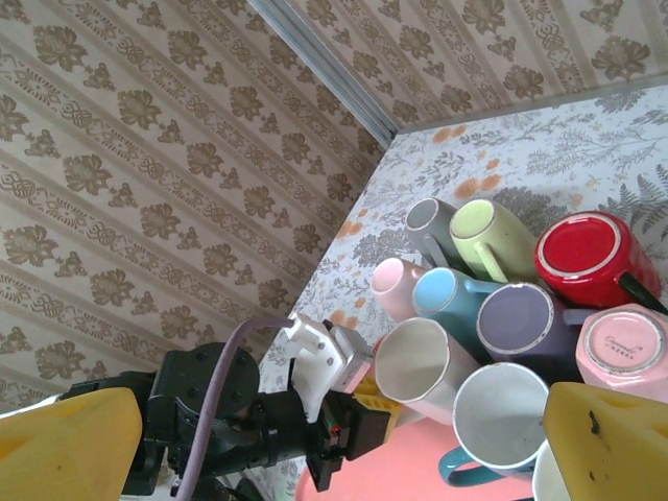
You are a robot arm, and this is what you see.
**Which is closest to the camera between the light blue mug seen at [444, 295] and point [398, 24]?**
the light blue mug seen at [444, 295]

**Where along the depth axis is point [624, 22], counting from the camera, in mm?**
504 mm

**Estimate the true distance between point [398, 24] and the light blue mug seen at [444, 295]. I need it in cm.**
51.4 cm

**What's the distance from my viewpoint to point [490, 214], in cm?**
44.2 cm

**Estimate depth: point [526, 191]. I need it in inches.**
22.1 in

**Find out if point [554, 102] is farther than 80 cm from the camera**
no

